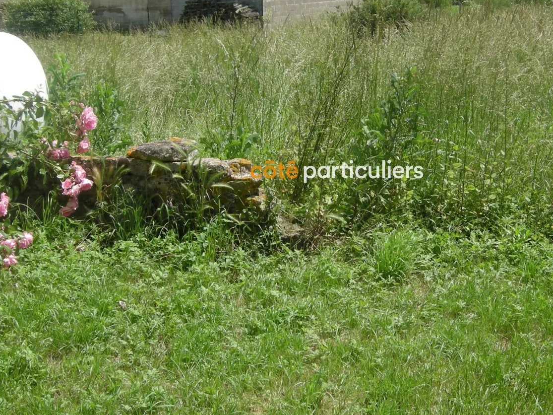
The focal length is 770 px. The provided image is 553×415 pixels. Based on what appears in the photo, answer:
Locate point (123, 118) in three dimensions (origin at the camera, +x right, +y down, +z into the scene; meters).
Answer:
(-1.43, -0.83, 7.32)

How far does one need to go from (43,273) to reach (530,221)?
3.32 m

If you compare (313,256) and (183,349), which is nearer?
(183,349)

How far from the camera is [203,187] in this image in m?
5.35

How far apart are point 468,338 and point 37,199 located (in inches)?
127

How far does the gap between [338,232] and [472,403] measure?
2368mm

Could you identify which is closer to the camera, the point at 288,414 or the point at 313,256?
the point at 288,414

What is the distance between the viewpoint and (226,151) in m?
5.89

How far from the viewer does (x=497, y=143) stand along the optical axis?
6.14m

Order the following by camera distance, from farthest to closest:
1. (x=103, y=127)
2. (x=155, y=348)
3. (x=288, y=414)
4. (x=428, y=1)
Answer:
(x=428, y=1), (x=103, y=127), (x=155, y=348), (x=288, y=414)

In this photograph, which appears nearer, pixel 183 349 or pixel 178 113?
pixel 183 349

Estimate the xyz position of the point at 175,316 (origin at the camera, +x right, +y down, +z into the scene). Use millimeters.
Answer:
(-529, 577, 4176)

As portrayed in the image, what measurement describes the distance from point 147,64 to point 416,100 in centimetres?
439

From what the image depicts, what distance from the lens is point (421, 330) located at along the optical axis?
4.03m

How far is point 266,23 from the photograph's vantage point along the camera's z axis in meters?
12.6

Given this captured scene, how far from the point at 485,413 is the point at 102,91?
435 cm

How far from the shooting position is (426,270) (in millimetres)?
4885

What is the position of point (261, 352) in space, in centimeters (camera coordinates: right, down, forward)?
(-7, 70, 379)

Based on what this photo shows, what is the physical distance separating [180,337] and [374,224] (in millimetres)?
2075

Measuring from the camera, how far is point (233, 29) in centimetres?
1215

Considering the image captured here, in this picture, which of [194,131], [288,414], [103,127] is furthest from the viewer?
[194,131]

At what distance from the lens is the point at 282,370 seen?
145 inches

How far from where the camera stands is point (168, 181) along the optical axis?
215 inches
